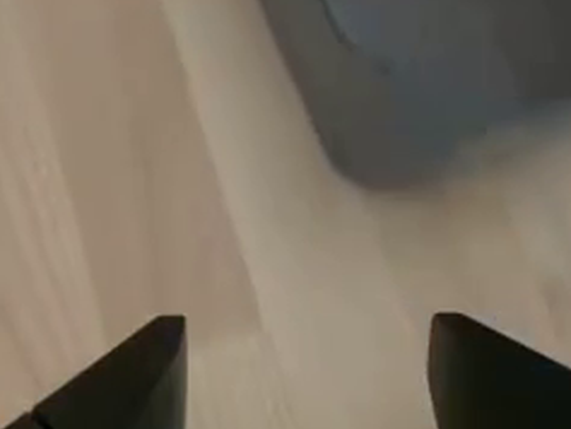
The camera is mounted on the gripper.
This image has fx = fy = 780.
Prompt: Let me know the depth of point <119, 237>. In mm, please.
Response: 244 millimeters.

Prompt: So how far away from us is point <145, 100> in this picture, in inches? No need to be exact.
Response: 10 inches.

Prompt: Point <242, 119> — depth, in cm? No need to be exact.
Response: 26 centimeters.

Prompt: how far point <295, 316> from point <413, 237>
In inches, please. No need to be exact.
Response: 2 inches.

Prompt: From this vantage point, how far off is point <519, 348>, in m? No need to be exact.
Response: 0.09 meters.

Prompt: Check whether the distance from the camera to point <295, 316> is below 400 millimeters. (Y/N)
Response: Y.

